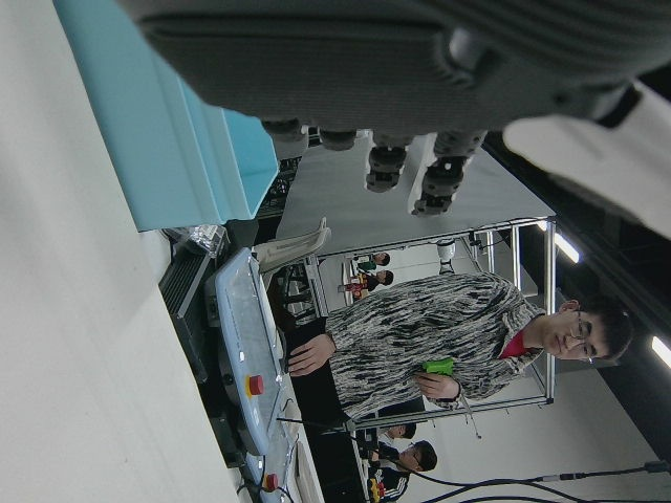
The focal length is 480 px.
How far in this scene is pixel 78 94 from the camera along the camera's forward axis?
0.438 meters

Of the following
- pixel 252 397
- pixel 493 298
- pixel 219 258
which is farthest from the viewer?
pixel 493 298

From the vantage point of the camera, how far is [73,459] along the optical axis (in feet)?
1.177

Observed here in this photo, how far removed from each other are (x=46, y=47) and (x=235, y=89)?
41.2 cm

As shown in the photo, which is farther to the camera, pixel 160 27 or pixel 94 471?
pixel 94 471

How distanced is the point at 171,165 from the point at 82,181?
0.285 feet

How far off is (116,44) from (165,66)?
0.045 metres

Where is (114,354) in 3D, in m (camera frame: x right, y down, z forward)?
(-0.198, 0.094, 0.432)

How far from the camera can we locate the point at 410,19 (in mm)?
69

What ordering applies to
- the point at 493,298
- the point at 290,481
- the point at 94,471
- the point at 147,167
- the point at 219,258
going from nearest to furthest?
the point at 94,471 → the point at 147,167 → the point at 219,258 → the point at 290,481 → the point at 493,298

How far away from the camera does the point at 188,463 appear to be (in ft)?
1.765

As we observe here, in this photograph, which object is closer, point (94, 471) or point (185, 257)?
point (94, 471)

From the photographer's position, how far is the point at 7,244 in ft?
1.078

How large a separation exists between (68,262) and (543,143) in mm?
368

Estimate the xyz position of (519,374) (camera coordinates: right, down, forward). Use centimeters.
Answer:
(63.1, 43.3, 167.9)

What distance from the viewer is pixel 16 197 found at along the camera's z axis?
0.343 meters

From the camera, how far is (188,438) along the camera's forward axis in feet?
1.795

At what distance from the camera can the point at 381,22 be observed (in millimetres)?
70

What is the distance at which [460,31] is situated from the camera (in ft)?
0.229

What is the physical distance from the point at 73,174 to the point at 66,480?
24.2 cm

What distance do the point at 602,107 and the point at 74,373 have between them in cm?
40.4

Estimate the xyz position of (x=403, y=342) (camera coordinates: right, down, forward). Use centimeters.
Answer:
(20.3, 28.5, 149.4)

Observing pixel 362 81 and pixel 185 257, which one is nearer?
pixel 362 81
